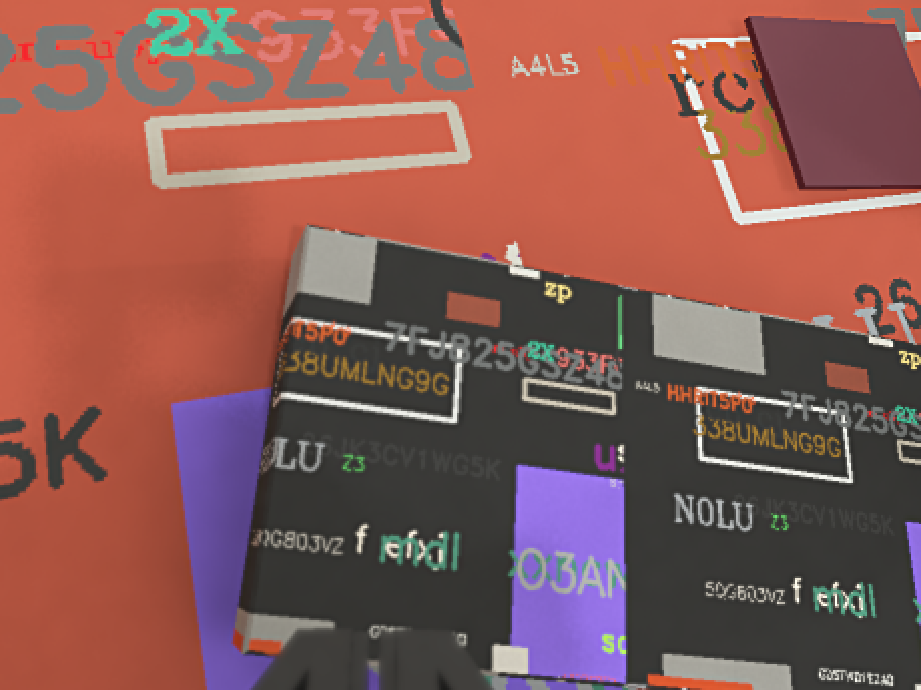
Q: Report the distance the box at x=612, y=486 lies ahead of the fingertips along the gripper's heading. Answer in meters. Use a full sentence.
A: The forward distance from the fingertips along the approach axis to the box at x=612, y=486 is 0.075 meters.
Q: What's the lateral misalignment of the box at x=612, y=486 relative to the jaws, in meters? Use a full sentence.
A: Taken left-right from the claw, the box at x=612, y=486 is located 0.046 meters to the right.
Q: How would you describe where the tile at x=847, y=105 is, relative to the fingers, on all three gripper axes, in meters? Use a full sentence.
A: I can touch the tile at x=847, y=105 with my fingertips by moving 0.137 meters to the right, 0.018 meters up and 0.182 meters forward.
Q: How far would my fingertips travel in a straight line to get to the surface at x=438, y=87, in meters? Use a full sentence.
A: The straight-line distance between the gripper tips and the surface at x=438, y=87 is 0.155 meters.
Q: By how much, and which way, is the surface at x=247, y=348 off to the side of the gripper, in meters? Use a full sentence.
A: Laterally, the surface at x=247, y=348 lies away from the gripper tips by 0.028 meters to the left.
